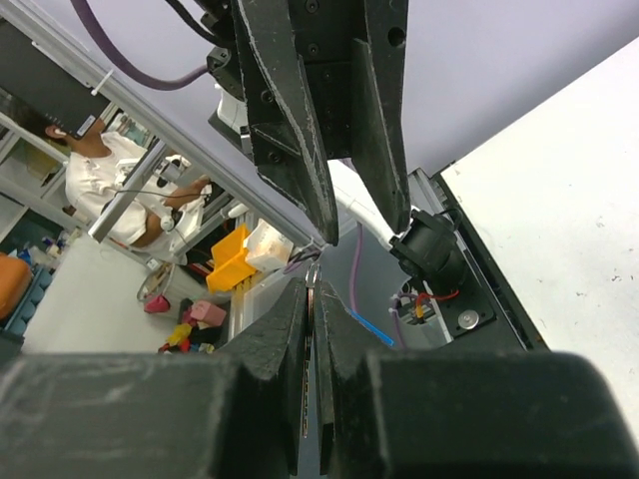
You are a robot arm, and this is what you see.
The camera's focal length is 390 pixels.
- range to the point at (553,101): 690 mm
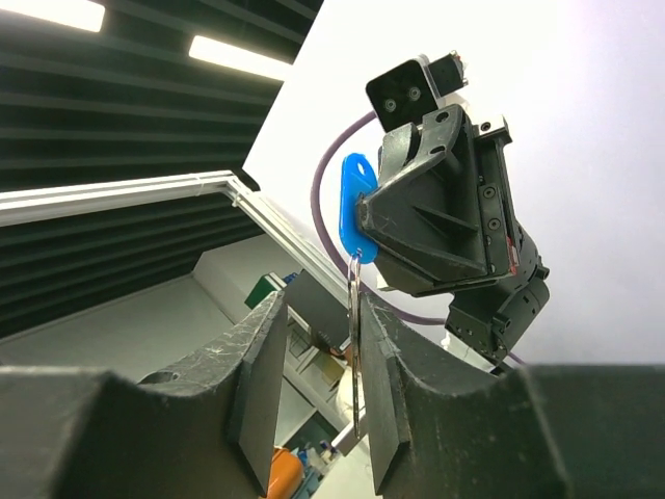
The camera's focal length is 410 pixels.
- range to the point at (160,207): 3315 mm
